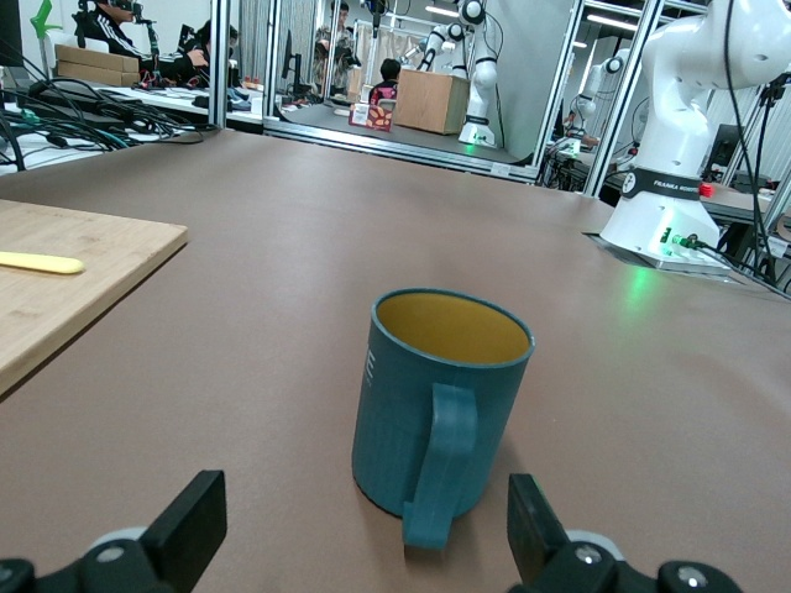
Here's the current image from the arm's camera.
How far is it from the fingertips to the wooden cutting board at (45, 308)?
0.29m
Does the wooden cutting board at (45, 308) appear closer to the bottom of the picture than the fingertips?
no
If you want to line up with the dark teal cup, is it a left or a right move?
right
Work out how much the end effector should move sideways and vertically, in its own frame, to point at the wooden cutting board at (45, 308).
left 0.23m / up 0.04m
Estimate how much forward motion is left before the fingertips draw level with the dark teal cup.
0.05m
